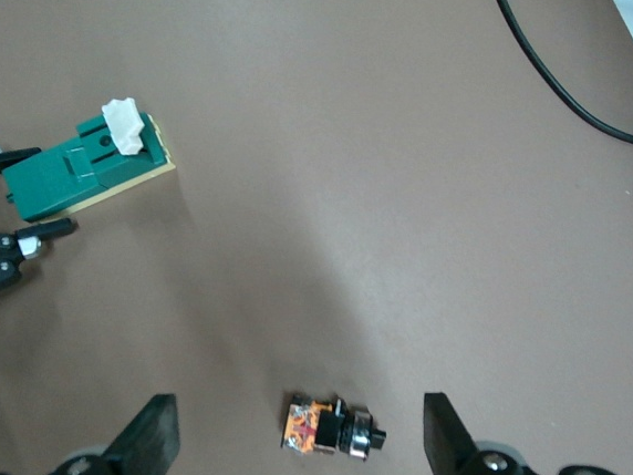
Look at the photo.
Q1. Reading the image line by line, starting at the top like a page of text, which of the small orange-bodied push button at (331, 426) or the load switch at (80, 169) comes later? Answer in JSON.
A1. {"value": "the small orange-bodied push button"}

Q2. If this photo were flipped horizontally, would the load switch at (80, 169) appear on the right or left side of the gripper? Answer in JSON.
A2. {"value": "right"}

